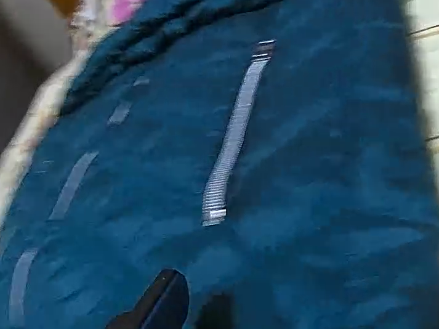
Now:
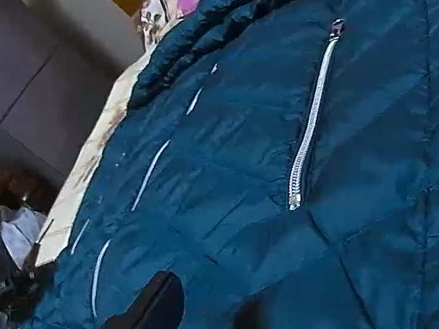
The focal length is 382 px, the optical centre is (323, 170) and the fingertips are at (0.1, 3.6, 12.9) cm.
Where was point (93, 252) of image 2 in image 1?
[14, 260]
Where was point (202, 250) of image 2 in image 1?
[124, 261]
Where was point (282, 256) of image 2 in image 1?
[201, 270]
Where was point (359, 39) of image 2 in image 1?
[284, 61]
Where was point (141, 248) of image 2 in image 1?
[65, 257]
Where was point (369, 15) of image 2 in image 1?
[297, 38]
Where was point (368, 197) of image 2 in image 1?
[287, 215]
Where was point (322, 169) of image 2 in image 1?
[241, 187]
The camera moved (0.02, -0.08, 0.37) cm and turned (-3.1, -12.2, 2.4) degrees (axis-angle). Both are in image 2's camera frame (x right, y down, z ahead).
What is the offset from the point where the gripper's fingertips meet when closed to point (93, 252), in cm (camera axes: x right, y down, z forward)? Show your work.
In image 1: (14, 260)
Lens distortion: too large to triangulate
Depth by eye ≈ 28.0 cm
Right of the camera ≈ -19.7 cm
Down from the camera ≈ 7.1 cm
From the fingertips = (right, down, depth) - fingertips = (-19.7, 7.1, 28.0) - (0.1, 3.6, 12.9) = (-19.8, 3.5, 15.1) cm
Between the fingers? no
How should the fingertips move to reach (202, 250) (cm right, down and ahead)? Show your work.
In image 1: (124, 261)
Lens distortion: too large to triangulate
Depth by eye ≈ 17.4 cm
Right of the camera ≈ -5.8 cm
Down from the camera ≈ 3.8 cm
From the fingertips = (right, down, depth) - fingertips = (-5.8, 3.8, 17.4) - (0.1, 3.6, 12.9) = (-5.9, 0.2, 4.5) cm
Between the fingers? no
